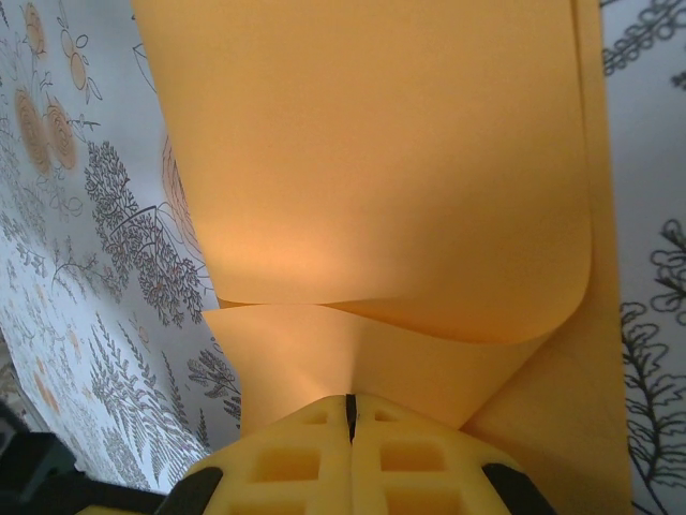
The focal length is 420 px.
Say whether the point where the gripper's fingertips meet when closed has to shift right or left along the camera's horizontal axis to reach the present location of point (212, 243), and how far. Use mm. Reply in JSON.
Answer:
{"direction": "left", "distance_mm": 37}

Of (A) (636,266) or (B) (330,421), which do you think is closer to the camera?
(A) (636,266)

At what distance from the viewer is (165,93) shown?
0.108 metres

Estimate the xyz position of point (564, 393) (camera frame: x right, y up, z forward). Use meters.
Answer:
(0.033, -0.020, 0.062)

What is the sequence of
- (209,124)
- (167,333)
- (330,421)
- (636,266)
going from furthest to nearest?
(167,333), (209,124), (330,421), (636,266)

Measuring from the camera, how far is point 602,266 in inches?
2.12

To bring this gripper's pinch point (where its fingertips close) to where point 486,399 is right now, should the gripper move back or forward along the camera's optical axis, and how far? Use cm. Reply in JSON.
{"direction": "back", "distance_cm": 2.2}

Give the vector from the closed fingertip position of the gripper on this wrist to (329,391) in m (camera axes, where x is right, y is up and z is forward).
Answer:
(-0.005, 0.004, 0.005)

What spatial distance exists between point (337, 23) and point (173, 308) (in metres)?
0.114

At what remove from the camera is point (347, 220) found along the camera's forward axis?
0.080 meters

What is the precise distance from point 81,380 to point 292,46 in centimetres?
29.4

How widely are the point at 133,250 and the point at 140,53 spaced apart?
7.3 cm

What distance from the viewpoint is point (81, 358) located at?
10.43 inches

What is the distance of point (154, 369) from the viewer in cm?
17.8

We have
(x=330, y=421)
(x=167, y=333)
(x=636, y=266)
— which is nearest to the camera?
(x=636, y=266)

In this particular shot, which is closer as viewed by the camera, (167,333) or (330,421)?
(330,421)

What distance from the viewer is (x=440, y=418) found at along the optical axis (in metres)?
0.079

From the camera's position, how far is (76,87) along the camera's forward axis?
150 mm

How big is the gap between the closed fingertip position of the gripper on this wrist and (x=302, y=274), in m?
0.034

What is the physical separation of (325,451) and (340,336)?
0.088 feet

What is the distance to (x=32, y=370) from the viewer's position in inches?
16.74

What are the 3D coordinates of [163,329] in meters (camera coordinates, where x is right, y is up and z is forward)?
(-0.070, -0.028, 0.159)

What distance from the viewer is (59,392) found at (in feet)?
1.178

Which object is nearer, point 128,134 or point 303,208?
point 303,208

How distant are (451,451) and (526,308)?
0.085 ft

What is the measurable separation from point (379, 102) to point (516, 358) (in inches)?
1.83

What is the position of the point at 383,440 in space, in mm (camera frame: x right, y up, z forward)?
(6, -31, 70)
